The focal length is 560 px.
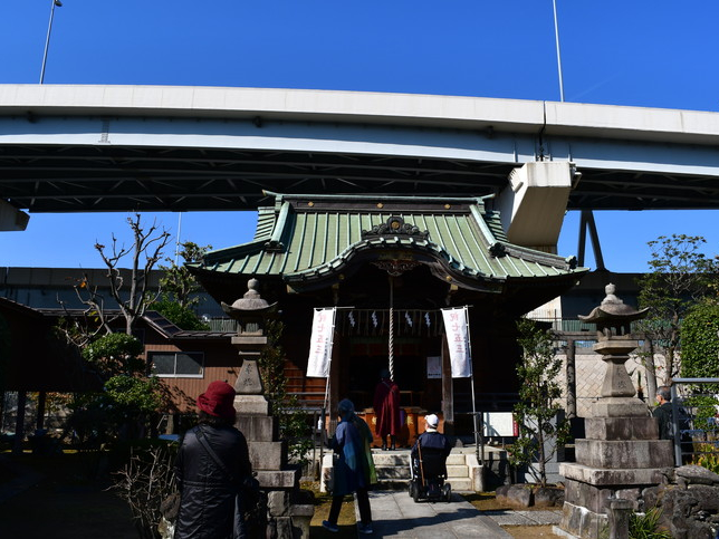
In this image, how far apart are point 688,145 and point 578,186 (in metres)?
5.41

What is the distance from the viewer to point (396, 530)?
8.26 meters

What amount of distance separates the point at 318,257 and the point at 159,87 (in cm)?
1332

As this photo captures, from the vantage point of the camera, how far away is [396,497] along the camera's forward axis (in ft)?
35.1

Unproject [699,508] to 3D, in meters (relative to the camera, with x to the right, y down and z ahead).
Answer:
(4.47, 3.14, 7.34)

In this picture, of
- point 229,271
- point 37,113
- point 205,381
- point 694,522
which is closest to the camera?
point 694,522

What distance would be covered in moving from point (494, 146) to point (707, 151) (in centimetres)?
990

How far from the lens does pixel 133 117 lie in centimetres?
2487

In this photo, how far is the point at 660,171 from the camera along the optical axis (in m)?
25.5

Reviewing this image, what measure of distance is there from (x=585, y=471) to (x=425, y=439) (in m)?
2.61

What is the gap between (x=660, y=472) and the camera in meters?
8.05

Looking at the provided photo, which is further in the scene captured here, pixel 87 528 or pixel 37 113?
pixel 37 113

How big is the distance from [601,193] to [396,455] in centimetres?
2332

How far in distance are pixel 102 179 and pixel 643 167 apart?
1070 inches

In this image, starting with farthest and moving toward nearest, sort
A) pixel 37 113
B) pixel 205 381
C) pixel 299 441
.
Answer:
pixel 37 113
pixel 205 381
pixel 299 441

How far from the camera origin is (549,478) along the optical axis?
40.7ft

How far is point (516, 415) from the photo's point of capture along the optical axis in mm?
11604

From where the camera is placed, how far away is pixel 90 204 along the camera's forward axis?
36.0 m

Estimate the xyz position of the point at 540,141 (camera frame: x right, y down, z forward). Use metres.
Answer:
(8.29, -5.86, 25.50)

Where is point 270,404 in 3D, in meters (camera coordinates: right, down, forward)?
(-1.32, 2.00, 8.29)

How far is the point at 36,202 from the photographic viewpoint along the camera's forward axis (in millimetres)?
35584

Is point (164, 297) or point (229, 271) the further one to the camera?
point (164, 297)

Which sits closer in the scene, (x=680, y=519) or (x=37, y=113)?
(x=680, y=519)
